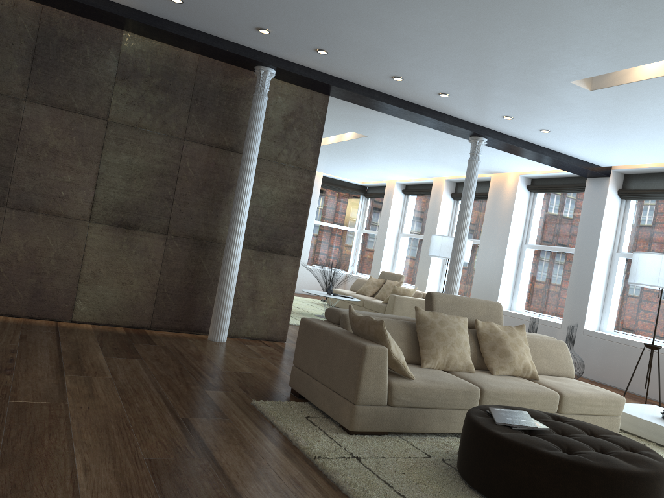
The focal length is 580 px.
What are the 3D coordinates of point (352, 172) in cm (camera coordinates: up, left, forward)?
(173, -46, 1305)

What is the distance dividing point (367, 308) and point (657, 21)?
24.7 feet

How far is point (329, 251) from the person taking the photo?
48.5 ft

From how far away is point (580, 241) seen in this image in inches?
336

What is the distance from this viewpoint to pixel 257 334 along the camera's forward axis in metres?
6.48

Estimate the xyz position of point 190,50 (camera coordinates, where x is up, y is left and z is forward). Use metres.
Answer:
(2.02, 1.45, 5.87)

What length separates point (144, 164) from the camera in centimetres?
581

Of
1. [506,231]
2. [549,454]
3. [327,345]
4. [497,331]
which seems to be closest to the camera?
[549,454]

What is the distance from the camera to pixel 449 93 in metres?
6.10

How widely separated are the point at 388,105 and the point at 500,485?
470cm

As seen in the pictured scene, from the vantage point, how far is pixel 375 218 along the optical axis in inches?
576

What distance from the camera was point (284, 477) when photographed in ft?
9.12

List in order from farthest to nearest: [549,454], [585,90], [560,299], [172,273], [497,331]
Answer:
[560,299]
[172,273]
[585,90]
[497,331]
[549,454]

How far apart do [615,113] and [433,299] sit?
292 cm

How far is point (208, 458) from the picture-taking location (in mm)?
2854

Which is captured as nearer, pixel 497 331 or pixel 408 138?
pixel 497 331

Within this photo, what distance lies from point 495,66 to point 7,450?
4606 millimetres

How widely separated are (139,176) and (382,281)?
21.8 ft

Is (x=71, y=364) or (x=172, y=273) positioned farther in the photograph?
(x=172, y=273)

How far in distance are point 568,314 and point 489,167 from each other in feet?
8.99

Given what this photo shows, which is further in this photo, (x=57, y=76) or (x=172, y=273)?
(x=172, y=273)

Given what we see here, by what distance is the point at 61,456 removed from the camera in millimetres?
2572

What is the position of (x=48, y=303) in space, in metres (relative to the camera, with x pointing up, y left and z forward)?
(-0.52, 2.71, 5.50)
